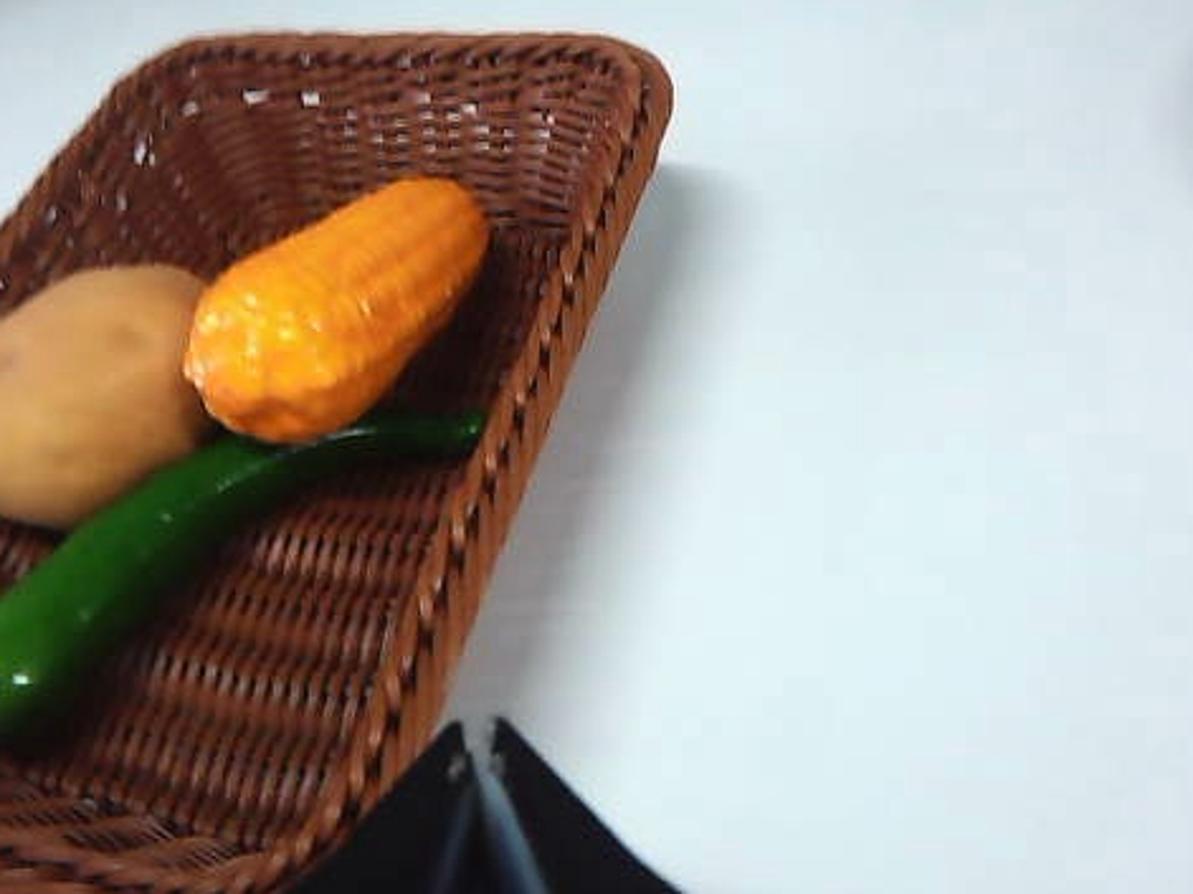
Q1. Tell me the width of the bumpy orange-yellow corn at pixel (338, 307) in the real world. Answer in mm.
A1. 48

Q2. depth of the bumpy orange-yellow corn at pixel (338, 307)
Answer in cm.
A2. 28.6

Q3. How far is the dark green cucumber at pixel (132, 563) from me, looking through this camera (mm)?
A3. 292

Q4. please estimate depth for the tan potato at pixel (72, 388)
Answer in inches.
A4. 11.7

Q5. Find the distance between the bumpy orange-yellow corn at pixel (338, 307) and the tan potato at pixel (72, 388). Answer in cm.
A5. 7.4

